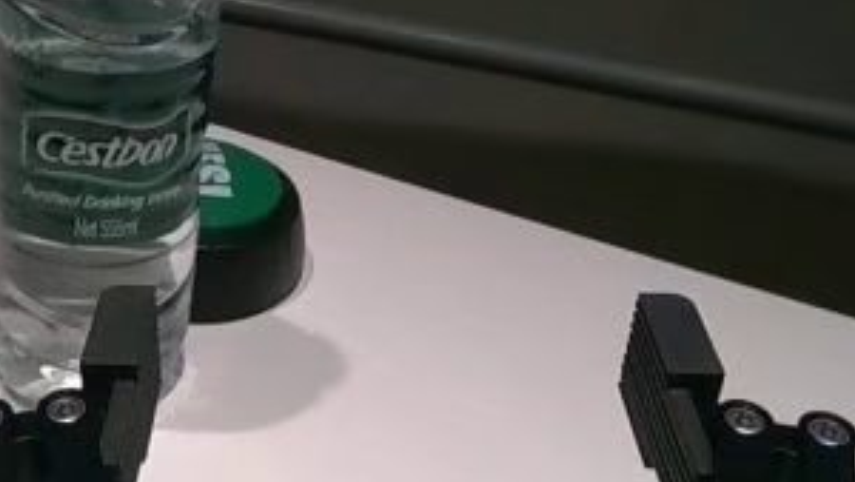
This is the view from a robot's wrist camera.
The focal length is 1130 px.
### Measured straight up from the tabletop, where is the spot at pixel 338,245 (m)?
0.000

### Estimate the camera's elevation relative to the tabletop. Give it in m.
0.226

